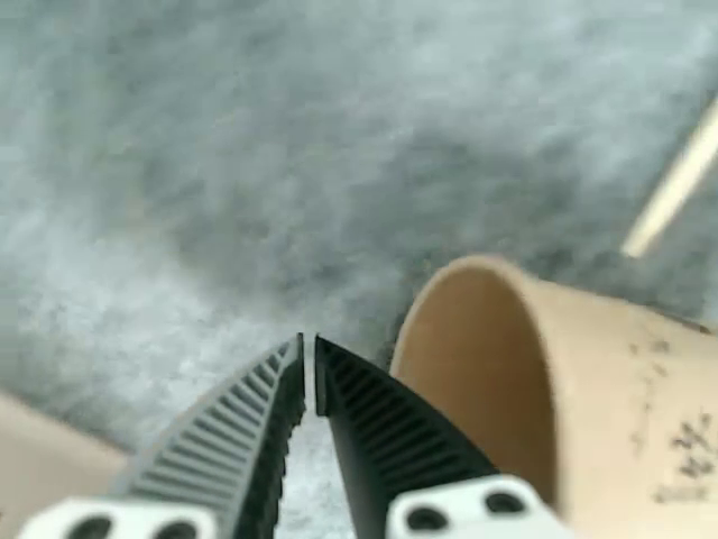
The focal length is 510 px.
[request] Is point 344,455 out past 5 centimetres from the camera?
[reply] Yes.
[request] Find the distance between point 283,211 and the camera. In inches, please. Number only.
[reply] 5.0
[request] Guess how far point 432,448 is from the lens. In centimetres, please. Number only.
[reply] 8.6
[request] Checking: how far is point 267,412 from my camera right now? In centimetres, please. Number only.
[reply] 9.6
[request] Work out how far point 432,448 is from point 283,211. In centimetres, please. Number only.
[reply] 6.7
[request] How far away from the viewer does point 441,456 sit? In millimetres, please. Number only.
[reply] 83
